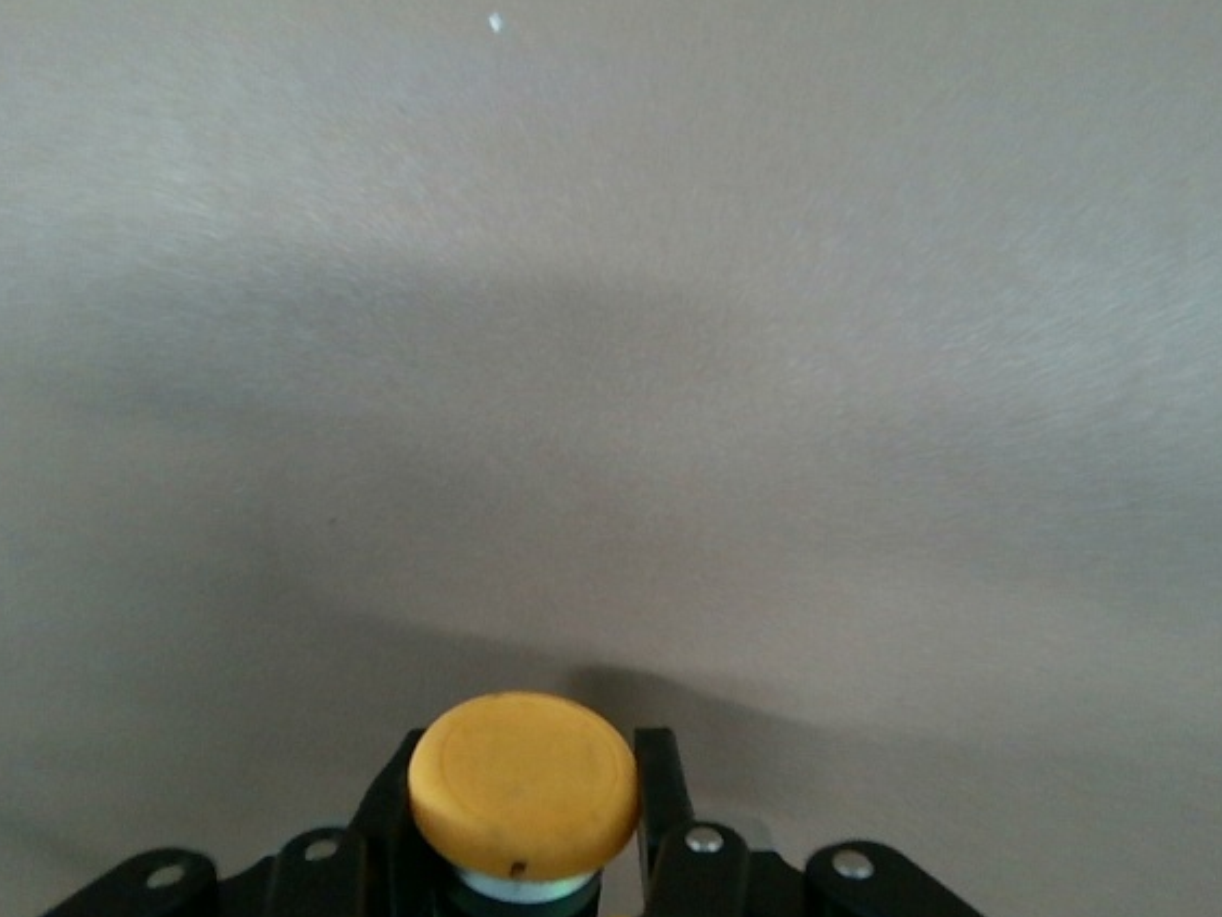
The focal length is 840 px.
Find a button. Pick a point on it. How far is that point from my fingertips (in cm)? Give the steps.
Where the fingertips would meet: at (539, 772), depth ≈ 16.4 cm
Button: at (527, 788), depth ≈ 12.9 cm
Ahead = object depth − fingertip depth = 12.9 − 16.4 = -3.5 cm
Right of the fingertips ≈ 0.0 cm
Down from the fingertips ≈ -1.0 cm
Straight-line distance = √(ahead² + right² + down²) = √((-3.5)² + 0.0² + (-1.0)²) = 3.6 cm
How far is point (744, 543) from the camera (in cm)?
16.8
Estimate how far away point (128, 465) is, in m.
0.178
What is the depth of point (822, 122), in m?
0.151
